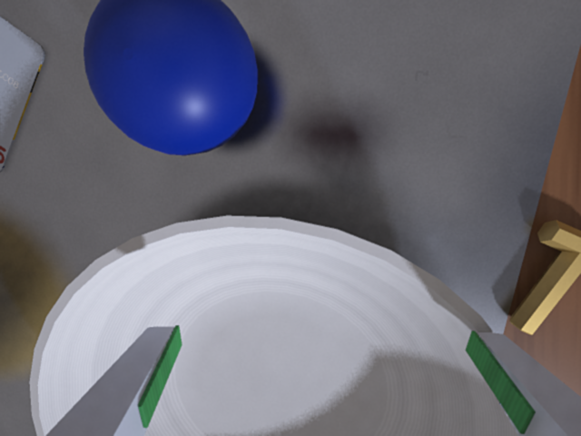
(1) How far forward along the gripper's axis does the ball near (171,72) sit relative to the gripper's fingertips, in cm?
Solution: About 1.3 centimeters, forward only.
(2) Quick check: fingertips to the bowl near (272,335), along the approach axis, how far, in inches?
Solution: About 1.3 inches.
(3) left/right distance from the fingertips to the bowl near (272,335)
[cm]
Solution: Roughly 1.6 centimeters to the left for the bowl near (272,335).
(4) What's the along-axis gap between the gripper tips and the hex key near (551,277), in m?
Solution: I'd say 0.025 meters.
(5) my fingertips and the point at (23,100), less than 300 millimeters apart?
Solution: yes
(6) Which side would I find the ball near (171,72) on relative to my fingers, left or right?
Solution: Easy: left.
